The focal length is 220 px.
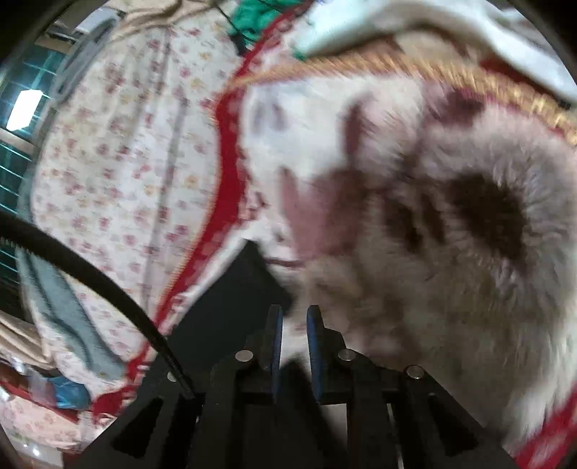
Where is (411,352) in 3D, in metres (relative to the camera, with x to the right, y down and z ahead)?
(0.055, 0.044, 0.084)

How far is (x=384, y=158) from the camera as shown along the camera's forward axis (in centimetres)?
6.9

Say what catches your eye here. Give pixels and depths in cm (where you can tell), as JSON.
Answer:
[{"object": "black cable", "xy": [90, 274]}, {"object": "pants", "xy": [238, 299], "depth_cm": 21.4}]

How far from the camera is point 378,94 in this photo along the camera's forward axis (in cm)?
6.4

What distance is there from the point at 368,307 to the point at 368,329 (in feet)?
0.047

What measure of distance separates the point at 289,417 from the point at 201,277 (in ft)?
0.759

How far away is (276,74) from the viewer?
0.130m

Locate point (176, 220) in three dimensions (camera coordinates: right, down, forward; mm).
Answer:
(-217, -66, 381)

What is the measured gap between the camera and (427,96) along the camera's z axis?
0.048 meters

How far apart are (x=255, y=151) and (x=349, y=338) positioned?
179 mm

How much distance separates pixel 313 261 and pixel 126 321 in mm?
547

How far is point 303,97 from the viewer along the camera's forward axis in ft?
0.343

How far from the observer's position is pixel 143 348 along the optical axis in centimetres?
42.6

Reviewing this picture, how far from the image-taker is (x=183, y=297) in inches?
12.81

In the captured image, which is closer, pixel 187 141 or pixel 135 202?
pixel 187 141

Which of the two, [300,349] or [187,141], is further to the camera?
[187,141]

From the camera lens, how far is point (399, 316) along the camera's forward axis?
87mm
